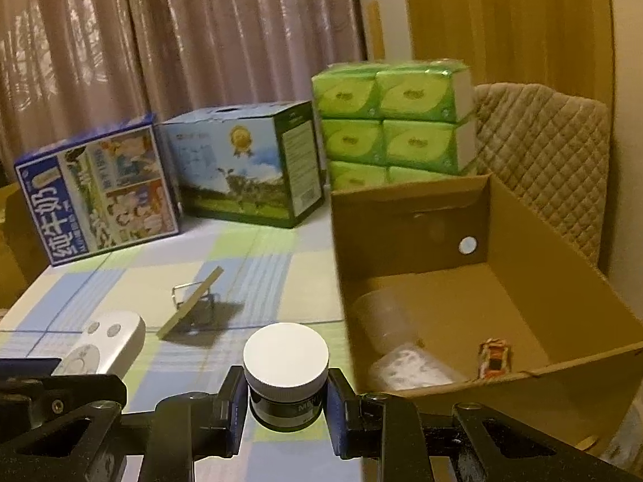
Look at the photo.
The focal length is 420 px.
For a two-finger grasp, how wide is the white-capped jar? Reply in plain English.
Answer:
The true width of the white-capped jar is 2.4 centimeters.
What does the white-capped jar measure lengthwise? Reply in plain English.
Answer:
Measured end to end, the white-capped jar is approximately 3.5 centimeters.
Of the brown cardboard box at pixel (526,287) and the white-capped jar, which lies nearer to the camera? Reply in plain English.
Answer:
Looking at the brown cardboard box at pixel (526,287) and the white-capped jar, what sits nearer the lens is the white-capped jar.
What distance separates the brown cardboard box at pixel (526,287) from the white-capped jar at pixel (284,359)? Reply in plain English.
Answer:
Straight-line distance, the brown cardboard box at pixel (526,287) to the white-capped jar at pixel (284,359): 39.2 centimeters.
